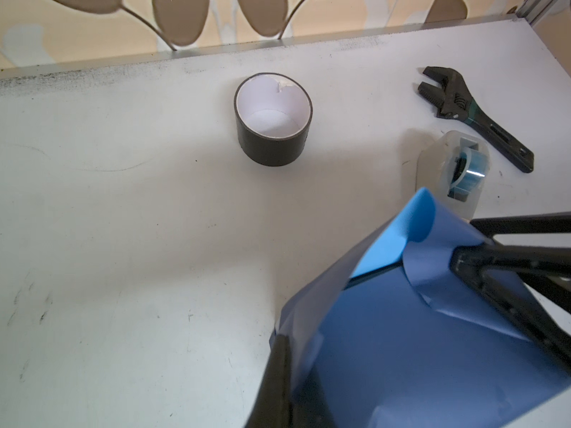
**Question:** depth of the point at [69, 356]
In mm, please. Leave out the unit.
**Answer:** 214

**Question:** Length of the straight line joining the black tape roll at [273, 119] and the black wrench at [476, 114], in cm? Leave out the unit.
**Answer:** 29.1

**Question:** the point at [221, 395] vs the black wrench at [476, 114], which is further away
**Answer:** black wrench at [476, 114]

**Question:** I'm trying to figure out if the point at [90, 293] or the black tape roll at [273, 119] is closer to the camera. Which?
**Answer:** point at [90, 293]

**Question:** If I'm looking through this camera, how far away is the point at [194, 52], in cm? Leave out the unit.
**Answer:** 35.5

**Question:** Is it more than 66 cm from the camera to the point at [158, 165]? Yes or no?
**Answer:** No

